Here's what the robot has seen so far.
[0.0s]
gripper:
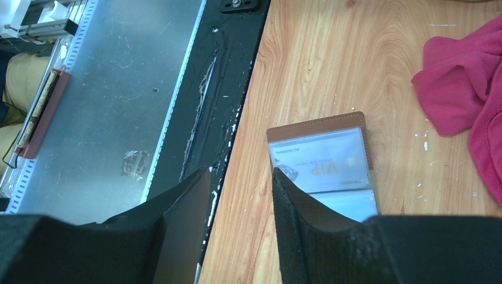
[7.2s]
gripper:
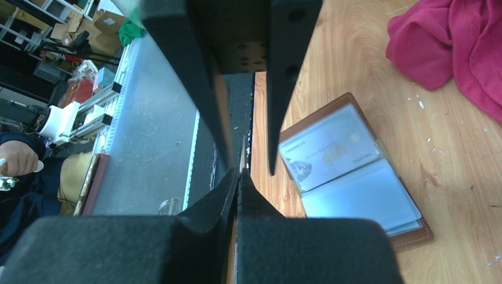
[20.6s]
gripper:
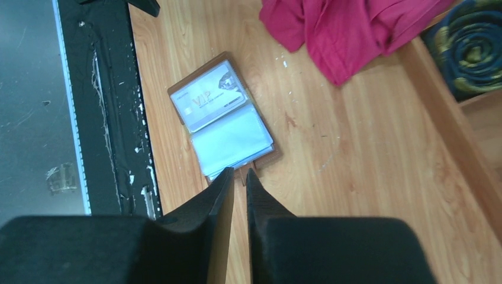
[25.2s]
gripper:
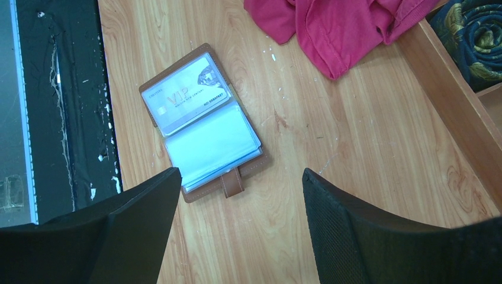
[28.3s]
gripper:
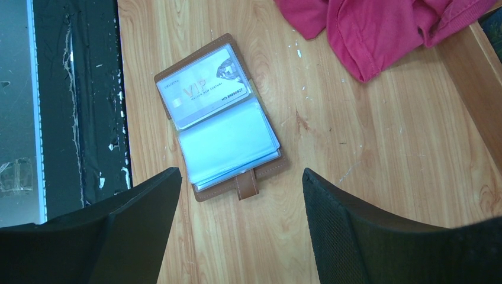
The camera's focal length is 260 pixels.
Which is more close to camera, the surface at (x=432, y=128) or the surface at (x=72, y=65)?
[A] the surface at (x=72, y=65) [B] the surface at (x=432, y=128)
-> B
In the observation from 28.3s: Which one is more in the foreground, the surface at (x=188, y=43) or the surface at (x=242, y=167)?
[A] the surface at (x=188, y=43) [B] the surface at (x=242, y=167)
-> B
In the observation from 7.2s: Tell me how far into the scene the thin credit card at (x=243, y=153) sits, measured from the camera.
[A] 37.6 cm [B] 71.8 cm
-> A
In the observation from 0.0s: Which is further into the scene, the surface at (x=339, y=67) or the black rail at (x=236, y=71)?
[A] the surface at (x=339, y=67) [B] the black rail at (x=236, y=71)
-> B
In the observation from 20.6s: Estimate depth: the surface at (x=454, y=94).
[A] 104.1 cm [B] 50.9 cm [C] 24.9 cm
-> C
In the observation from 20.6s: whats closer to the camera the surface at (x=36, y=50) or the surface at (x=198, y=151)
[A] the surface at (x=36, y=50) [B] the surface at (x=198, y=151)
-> B
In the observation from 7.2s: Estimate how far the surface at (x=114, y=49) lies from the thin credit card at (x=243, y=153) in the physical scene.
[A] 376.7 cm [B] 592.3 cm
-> A
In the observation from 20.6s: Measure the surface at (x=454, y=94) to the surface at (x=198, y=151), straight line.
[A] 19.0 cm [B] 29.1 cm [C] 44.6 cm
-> B
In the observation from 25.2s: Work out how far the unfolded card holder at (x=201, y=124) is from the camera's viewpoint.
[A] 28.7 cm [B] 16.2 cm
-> A
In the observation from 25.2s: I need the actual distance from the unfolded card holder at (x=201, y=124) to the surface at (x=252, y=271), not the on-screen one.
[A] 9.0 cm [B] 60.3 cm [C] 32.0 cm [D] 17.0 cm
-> D
